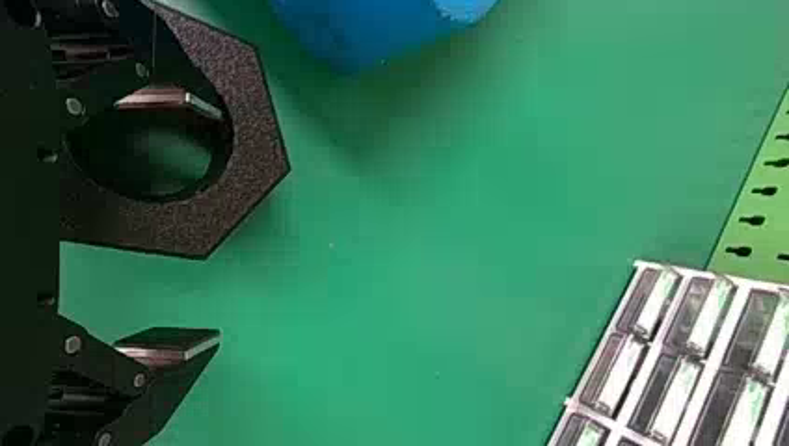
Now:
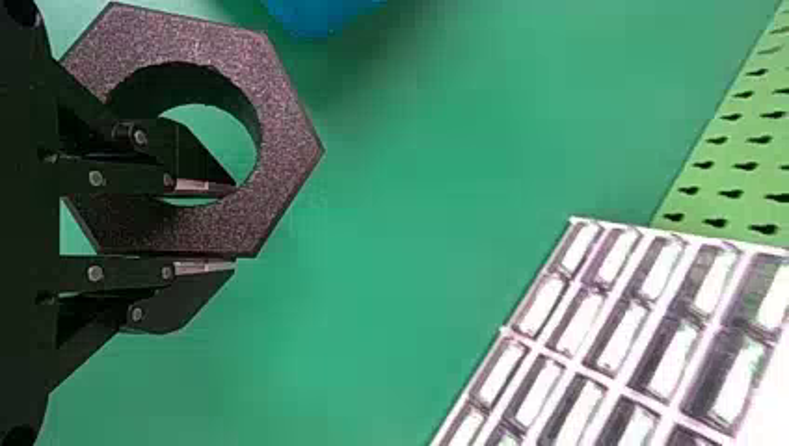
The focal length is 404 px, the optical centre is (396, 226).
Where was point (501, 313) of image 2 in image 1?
[561, 379]
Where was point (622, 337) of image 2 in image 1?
[742, 422]
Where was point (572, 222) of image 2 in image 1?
[638, 267]
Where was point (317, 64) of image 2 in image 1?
[355, 102]
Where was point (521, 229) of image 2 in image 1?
[585, 281]
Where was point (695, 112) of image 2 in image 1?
[749, 132]
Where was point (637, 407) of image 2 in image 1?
out of view
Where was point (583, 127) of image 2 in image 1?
[644, 157]
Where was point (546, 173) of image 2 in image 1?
[608, 214]
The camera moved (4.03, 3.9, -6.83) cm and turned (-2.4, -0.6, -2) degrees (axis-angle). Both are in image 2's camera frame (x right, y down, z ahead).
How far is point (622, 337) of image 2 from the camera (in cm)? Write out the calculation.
In image 1: (742, 422)
Lens distortion: small
With the camera's turn undone = (742, 422) rotated by (2.4, 0.6, 2) degrees = (736, 415)
Disparity in x = 736 - 622 = 114 px
Pixels from centre = 736 - 396 = 340 px
Depth = (focal length * move right - pixels from centre * move ahead) / disparity = (404 * 4.03 - 340 * (-6.83)) / 114 = (1628.12 - (-2322.2)) / 114 = 3950.32 / 114 = 34.7 cm
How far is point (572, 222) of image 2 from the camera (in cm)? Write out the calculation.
In image 1: (638, 267)
Lens distortion: small
With the camera's turn undone = (638, 267) rotated by (2.4, 0.6, 2) degrees = (642, 259)
Disparity in x = 642 - 572 = 70 px
Pixels from centre = 642 - 396 = 246 px
Depth = (focal length * move right - pixels from centre * move ahead) / disparity = (404 * 4.03 - 246 * (-6.83)) / 70 = (1628.12 - (-1680.18)) / 70 = 3308.3 / 70 = 47.3 cm
